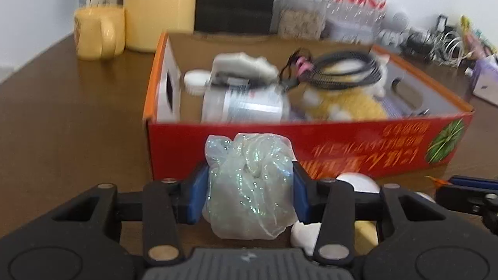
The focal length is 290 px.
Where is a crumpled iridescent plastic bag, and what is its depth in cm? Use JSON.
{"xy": [250, 186], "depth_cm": 13.2}
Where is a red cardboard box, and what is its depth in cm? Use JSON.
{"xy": [329, 143], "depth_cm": 21.1}
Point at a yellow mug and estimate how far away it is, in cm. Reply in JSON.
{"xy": [97, 32], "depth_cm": 41.8}
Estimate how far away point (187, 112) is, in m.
0.325
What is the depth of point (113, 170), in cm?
22.9
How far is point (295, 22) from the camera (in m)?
0.625
